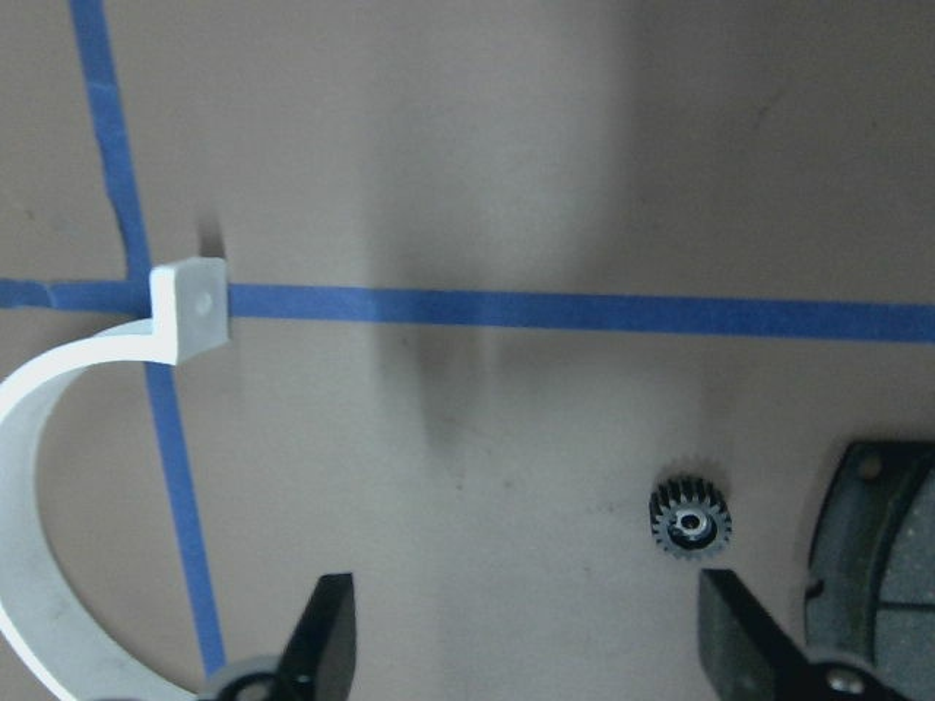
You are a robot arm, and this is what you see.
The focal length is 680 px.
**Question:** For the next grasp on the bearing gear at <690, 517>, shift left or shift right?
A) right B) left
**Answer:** A

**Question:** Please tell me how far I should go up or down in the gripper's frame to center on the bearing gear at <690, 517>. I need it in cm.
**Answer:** 0.8 cm up.

